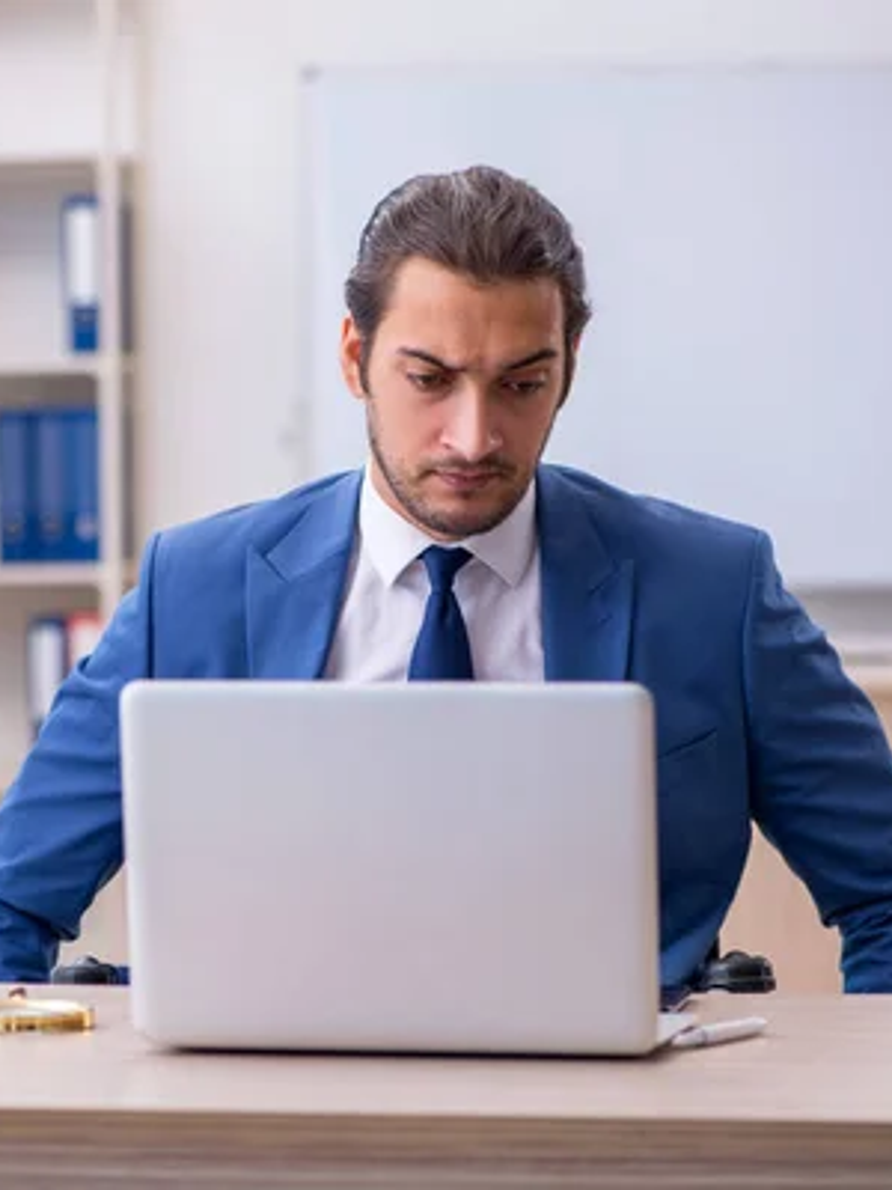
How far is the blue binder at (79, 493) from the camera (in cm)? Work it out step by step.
Endpoints: (80, 408), (82, 561)
True span ~ 32.2 cm
Span in the image = sqrt((82 - 80)**2 + (561 - 408)**2) = 153 px
Focal length ~ 2840 px
Depth = focal length * true span / span in the image = 2840 * 32.2 / 153 = 597.7 cm
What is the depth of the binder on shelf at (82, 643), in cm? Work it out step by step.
Endpoints: (74, 612), (74, 667)
True span ~ 11.6 cm
Span in the image = 667 - 612 = 55 px
Depth = focal length * true span / span in the image = 2840 * 11.6 / 55 = 599.0 cm
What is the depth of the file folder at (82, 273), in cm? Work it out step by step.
Endpoints: (80, 194), (79, 353)
True span ~ 33.4 cm
Span in the image = sqrt((80 - 79)**2 + (353 - 194)**2) = 159 px
Depth = focal length * true span / span in the image = 2840 * 33.4 / 159 = 596.6 cm
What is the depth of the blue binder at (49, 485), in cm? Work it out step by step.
Endpoints: (51, 409), (51, 561)
True span ~ 32.0 cm
Span in the image = 561 - 409 = 152 px
Depth = focal length * true span / span in the image = 2840 * 32.0 / 152 = 597.9 cm
